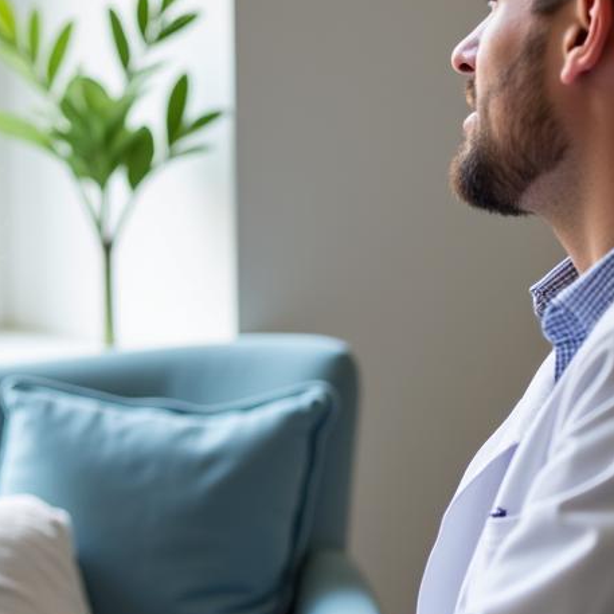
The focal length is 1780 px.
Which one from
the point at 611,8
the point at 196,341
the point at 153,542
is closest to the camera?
the point at 611,8

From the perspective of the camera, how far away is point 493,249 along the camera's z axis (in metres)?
3.20

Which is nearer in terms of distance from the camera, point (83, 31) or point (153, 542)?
point (153, 542)

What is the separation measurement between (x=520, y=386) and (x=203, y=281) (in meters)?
0.66

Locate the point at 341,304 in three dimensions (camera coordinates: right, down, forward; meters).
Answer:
(0.06, 0.00, 3.04)

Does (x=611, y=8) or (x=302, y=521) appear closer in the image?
(x=611, y=8)

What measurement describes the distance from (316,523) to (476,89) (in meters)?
1.23

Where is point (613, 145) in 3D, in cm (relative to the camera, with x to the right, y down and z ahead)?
(24, -13, 141)

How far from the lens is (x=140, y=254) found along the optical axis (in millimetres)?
3103

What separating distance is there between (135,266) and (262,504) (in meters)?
0.78

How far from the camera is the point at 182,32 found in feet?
9.76

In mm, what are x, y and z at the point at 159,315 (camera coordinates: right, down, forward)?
(-256, 14, 3074)

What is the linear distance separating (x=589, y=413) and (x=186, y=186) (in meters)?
1.84

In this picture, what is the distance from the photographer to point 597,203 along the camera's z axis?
1429 millimetres

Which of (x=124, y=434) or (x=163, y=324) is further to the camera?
(x=163, y=324)

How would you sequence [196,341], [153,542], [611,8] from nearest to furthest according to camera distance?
[611,8] → [153,542] → [196,341]

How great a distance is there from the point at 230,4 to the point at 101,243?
1.48ft

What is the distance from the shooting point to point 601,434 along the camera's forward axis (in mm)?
1194

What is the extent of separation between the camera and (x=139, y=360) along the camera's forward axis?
2682mm

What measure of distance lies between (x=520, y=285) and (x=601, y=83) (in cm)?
187

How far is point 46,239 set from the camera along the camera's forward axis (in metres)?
3.30

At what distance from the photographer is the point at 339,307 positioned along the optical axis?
303cm

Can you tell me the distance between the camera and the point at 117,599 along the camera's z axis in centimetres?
245
